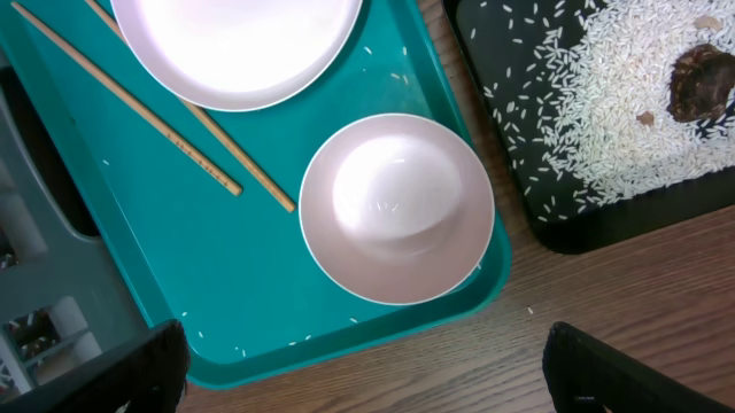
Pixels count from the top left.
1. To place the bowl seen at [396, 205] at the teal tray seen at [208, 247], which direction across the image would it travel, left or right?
left
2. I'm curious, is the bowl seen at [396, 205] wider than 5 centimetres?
yes
